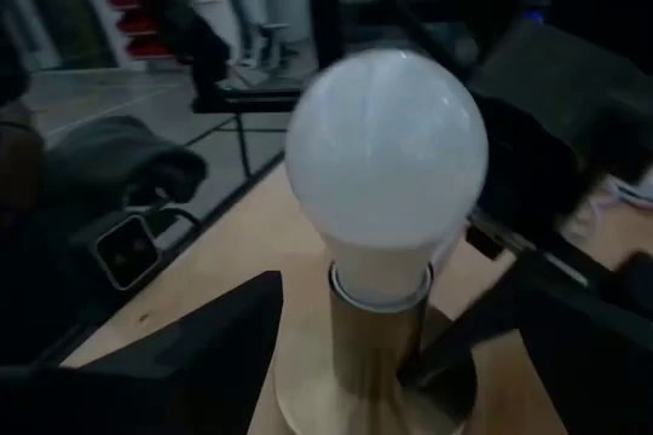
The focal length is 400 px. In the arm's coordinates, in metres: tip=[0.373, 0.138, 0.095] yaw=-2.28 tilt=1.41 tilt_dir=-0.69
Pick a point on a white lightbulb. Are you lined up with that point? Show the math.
White lightbulb: at (386, 157)
Spot straight below the gripper: below the picture
Gap right in the picture: about 0.000 m
Gap up in the picture: about 0.008 m
Picture right, in the arm's axes = (cos(yaw), sin(yaw)) = (cos(-2.28), sin(-2.28)) = (-0.651, -0.759)
Picture up, in the arm's axes = (-sin(yaw), cos(yaw)) = (0.759, -0.651)
Move = gap right * picture right + gap up * picture up = 0.000 * (-0.651, -0.759) + 0.008 * (0.759, -0.651) = (0.006, -0.005) m
Goal = tip + move = (0.373, 0.138) + (0.006, -0.005) = (0.379, 0.133) m
Length of the move = sqrt(0.006^2 + (-0.005)^2) = 0.008 m
Lined up (within 0.02 m)? 0.008 < 0.02, so yes
